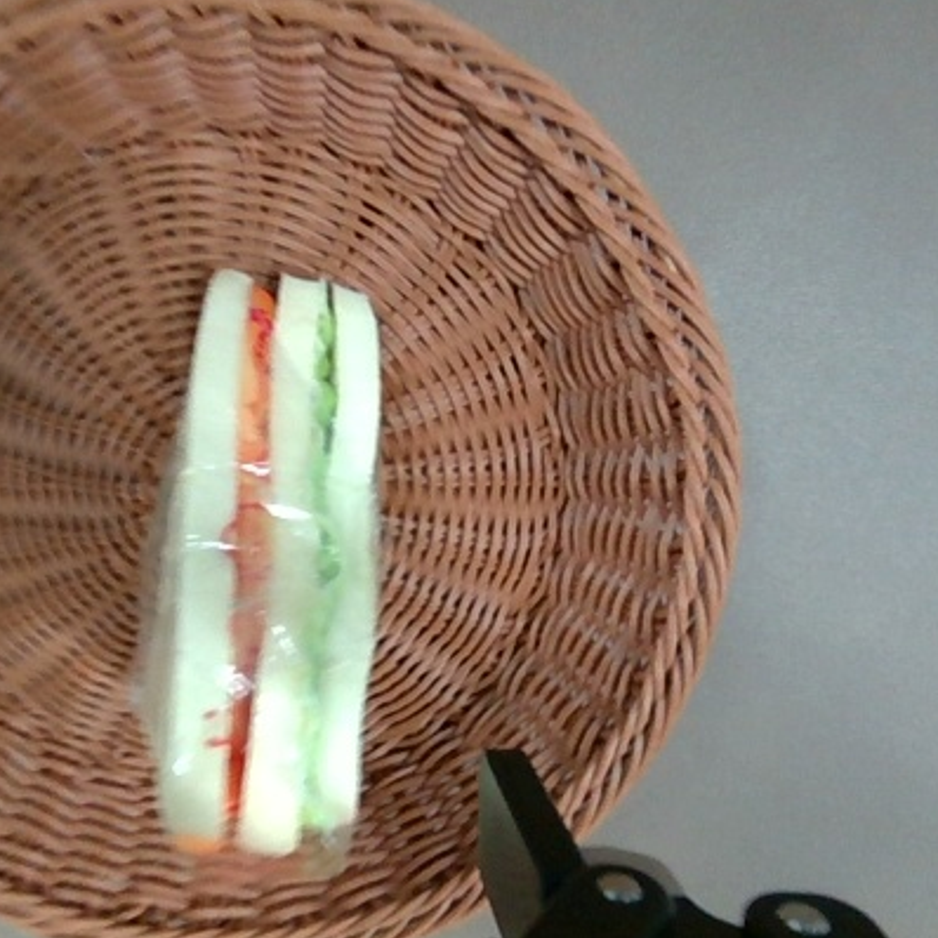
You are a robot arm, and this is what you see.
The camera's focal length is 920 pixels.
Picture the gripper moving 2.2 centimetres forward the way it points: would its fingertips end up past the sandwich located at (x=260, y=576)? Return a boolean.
False
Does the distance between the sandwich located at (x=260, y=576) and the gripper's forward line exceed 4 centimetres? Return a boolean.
False
